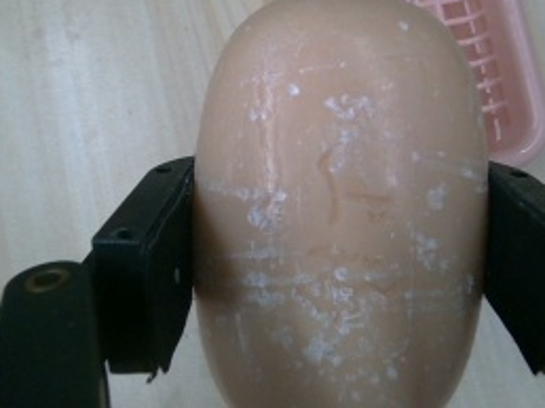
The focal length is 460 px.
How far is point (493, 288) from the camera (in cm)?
8.4
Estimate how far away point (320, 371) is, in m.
0.071
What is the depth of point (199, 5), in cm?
21.2
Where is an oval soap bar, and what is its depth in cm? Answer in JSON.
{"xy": [343, 159], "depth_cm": 7.2}
